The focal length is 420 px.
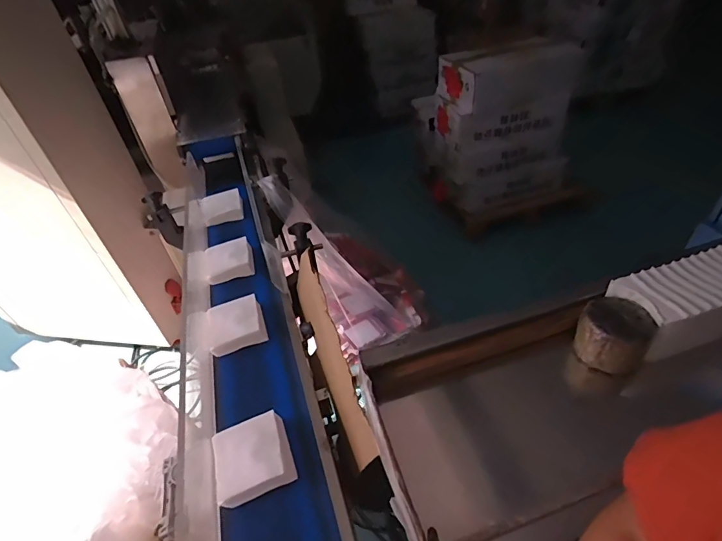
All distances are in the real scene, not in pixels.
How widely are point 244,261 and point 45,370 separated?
0.55 meters

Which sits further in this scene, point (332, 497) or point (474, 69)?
point (474, 69)

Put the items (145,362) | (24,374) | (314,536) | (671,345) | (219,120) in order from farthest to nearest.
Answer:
(219,120) → (145,362) → (24,374) → (671,345) → (314,536)

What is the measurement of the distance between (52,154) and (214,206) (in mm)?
535

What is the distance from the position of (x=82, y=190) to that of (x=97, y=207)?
73 mm

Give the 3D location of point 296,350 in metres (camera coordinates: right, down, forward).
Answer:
(-0.113, 0.142, 0.744)

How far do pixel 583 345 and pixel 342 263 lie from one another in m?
0.83

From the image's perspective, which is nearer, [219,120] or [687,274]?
[687,274]

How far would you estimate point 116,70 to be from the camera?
1.26m

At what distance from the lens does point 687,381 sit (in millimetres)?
761

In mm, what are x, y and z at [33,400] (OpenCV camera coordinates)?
(-723, 289, 952)

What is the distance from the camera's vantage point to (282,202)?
109.7 cm

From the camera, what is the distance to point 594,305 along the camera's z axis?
605 mm

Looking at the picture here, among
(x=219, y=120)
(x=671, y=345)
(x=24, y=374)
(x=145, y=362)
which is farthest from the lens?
(x=219, y=120)

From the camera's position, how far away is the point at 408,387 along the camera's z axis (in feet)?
2.03

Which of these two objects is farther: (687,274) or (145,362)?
(145,362)

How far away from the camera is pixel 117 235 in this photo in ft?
4.84

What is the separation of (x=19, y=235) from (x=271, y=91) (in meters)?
1.25

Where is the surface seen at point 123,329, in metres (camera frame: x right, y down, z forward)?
(-1.038, 0.260, 1.867)

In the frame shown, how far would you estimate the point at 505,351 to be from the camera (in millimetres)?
641

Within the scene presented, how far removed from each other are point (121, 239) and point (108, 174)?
22.3 centimetres

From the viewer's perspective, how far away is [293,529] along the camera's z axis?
534 millimetres

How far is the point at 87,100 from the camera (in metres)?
1.35
